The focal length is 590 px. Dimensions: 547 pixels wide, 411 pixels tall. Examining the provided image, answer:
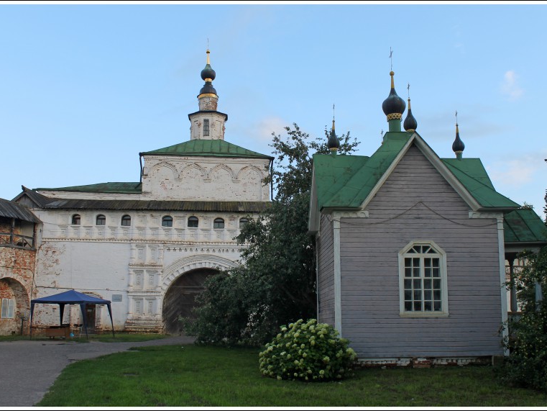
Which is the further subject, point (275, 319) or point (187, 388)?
point (275, 319)

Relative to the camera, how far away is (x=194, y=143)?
35051 mm

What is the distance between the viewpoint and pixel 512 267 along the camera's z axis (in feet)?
48.7

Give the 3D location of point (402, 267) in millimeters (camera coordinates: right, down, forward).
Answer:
(2768, 1323, 12557)

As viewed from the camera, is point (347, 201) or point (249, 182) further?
point (249, 182)

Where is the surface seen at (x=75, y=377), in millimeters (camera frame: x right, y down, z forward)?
(-3735, 3245, 11029)

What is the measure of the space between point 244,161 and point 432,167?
20.8 metres

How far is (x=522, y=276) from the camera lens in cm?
1029

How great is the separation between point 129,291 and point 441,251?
2125cm

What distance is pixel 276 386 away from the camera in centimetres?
1003

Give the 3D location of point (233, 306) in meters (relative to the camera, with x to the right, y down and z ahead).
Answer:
(-1.39, 3.48, 20.24)

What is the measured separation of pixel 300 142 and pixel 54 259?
51.6 feet

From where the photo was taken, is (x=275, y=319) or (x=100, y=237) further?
(x=100, y=237)

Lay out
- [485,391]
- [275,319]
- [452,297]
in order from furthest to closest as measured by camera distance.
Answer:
1. [275,319]
2. [452,297]
3. [485,391]

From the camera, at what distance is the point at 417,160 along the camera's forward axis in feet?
43.1

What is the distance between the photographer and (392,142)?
49.3ft

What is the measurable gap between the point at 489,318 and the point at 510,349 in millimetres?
739

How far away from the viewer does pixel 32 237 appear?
30.4 m

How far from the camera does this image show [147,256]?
30.8 m

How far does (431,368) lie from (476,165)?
548cm

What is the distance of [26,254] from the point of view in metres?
29.7

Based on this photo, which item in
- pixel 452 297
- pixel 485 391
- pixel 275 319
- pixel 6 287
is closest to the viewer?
pixel 485 391

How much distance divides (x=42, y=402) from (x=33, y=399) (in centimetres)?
53
